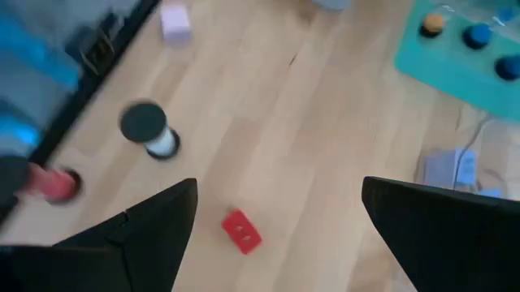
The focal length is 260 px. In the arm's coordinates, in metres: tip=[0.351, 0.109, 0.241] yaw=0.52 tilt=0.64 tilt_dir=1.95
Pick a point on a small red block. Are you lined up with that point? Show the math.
Small red block: pixel (237, 225)
Going straight down, the gripper lands at: (246, 208)
Error right in the image ≈ -0.012 m
Error up in the image ≈ -0.022 m
Image right, in the arm's axes = (cos(yaw), sin(yaw)) = (cos(0.52), sin(0.52)) = (0.868, 0.497)
Image up, in the arm's axes = (-sin(yaw), cos(yaw)) = (-0.497, 0.868)
Move = error right * image right + error up * image up = -0.012 * (0.868, 0.497) + (-0.022) * (-0.497, 0.868) = (0.001, -0.025) m
New position = tip + move = (0.351, 0.109) + (0.001, -0.025) = (0.352, 0.084) m
Distance to move = sqrt(0.001^2 + (-0.025)^2) = 0.025 m
Lined up (within 0.02 m)? 0.025 >= 0.02, so no
